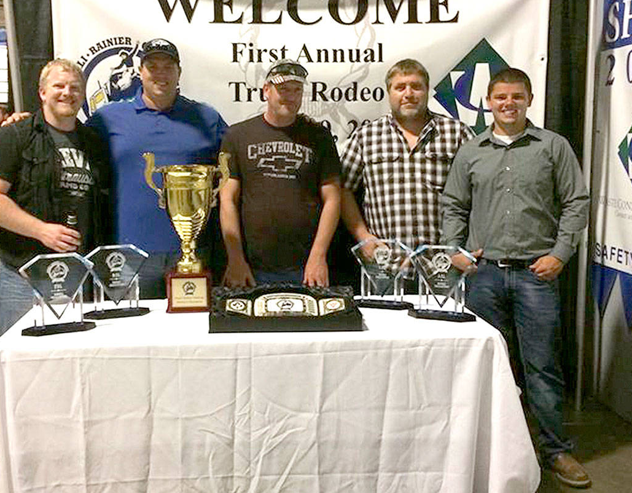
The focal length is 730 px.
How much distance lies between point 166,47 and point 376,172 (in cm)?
86

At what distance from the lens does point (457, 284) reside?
210 cm

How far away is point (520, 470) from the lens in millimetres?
1972

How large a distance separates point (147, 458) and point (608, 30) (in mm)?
2482

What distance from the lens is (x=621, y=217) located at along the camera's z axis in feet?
9.84

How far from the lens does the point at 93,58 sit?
294 cm

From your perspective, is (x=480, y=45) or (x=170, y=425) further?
(x=480, y=45)

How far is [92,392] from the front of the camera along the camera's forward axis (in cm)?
185

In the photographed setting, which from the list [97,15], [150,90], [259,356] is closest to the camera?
[259,356]

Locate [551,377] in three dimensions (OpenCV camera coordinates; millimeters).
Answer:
(809, 451, 2538)

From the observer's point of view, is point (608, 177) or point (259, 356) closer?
point (259, 356)

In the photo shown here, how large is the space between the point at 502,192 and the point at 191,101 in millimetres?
1151

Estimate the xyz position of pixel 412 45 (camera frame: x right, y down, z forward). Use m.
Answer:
(0.40, -0.83, 3.07)

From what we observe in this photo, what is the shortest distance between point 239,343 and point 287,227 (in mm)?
778

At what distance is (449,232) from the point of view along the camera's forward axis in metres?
2.59

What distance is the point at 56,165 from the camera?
233 cm

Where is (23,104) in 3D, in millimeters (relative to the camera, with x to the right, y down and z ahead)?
(-1210, -586, 2993)

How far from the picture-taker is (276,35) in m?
3.03

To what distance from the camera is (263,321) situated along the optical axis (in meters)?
1.94

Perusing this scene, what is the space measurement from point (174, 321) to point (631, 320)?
1.92 m

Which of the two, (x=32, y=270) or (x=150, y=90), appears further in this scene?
(x=150, y=90)

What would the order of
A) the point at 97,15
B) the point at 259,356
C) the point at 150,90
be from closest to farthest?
the point at 259,356 → the point at 150,90 → the point at 97,15

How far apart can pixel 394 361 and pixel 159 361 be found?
610 mm
